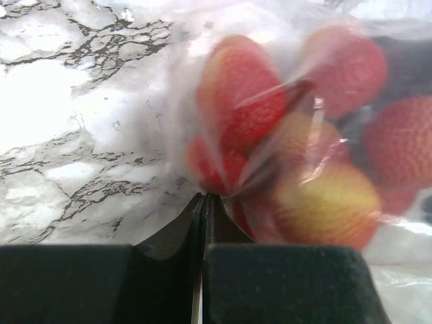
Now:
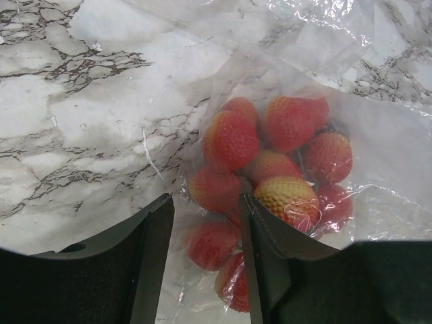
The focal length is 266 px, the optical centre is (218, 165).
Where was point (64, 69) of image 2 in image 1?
[88, 50]
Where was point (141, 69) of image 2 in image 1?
[184, 45]
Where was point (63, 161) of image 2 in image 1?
[95, 171]
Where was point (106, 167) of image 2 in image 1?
[146, 174]
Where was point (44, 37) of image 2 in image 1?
[59, 5]
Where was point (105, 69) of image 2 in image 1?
[139, 47]
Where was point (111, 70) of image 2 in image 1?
[146, 48]
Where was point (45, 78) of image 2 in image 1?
[64, 63]
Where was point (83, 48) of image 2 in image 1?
[110, 19]
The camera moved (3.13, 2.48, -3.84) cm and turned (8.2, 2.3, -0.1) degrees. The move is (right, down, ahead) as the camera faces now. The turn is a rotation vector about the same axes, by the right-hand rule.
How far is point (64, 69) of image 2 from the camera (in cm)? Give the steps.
In image 1: (88, 50)
Lens distortion: small
With the camera's turn undone = (88, 50) rotated by (-8.2, -2.3, 0.1) degrees = (82, 91)
Disparity in y = 91 - 69 = 22 px
Pixels from centre = 91 - 165 = -74 px
Depth = (focal length * move down - pixels from centre * move ahead) / disparity = (266 * 2.48 - (-74) * (-3.84)) / 22 = (659.68 - 284.16) / 22 = 375.52 / 22 = 17.1 cm
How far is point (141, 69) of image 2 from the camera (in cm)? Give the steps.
In image 1: (184, 45)
Lens distortion: small
With the camera's turn undone = (184, 45) rotated by (-8.2, -2.3, 0.1) degrees = (175, 88)
Disparity in x = 175 - 141 = 34 px
Pixels from centre = 175 - 218 = -43 px
Depth = (focal length * move right - pixels from centre * move ahead) / disparity = (266 * 3.13 - (-43) * (-3.84)) / 34 = (832.58 - 165.12) / 34 = 667.46 / 34 = 19.6 cm
